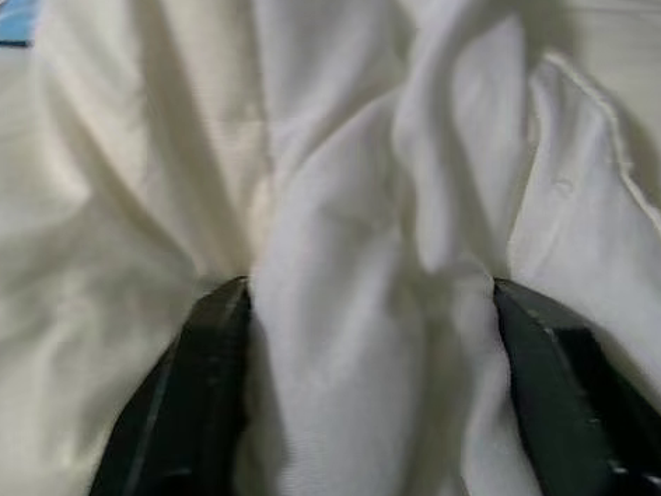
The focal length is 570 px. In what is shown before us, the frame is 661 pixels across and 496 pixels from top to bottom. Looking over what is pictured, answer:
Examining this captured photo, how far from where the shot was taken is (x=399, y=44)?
11.4cm

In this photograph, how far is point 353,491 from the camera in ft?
0.254

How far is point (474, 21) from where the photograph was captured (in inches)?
4.56

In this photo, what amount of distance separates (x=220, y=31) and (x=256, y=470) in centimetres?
7.6

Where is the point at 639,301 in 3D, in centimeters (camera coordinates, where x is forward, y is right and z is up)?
(9.5, 5.2, -0.9)

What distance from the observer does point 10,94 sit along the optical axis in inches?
5.06

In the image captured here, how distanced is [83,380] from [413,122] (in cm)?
7.3

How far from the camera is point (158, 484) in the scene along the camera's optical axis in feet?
0.220

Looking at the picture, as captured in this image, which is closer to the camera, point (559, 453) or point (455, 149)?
point (559, 453)

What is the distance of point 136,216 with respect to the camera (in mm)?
108

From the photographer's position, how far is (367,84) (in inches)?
4.27

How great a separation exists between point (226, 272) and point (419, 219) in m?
0.039

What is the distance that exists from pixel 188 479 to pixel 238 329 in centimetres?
2.4

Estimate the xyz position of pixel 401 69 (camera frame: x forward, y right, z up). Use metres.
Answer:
(0.113, 0.014, 0.036)

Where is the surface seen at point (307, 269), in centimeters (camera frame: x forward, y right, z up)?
(9.1, -0.4, -0.3)

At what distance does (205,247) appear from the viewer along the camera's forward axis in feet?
0.359

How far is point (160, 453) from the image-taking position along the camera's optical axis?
69 millimetres

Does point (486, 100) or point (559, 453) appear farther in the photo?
point (486, 100)

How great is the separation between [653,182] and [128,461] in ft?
0.345

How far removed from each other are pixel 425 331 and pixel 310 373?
2.3cm
